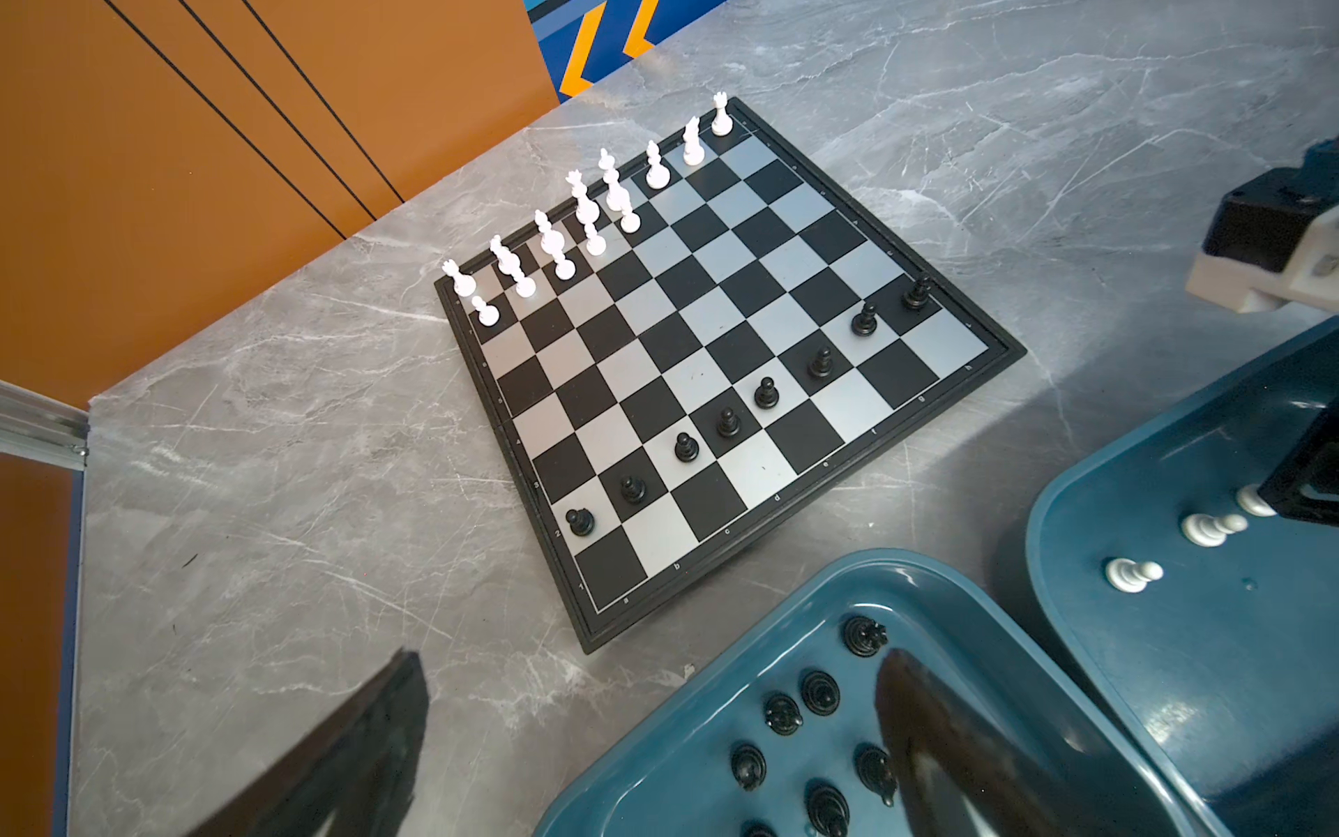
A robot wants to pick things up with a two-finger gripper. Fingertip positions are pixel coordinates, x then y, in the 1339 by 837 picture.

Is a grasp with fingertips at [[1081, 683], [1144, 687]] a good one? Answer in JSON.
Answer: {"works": false, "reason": "misses"}

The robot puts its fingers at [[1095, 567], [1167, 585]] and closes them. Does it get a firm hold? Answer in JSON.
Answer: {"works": true}

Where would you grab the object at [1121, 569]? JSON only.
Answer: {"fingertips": [[1095, 574], [1164, 572]]}

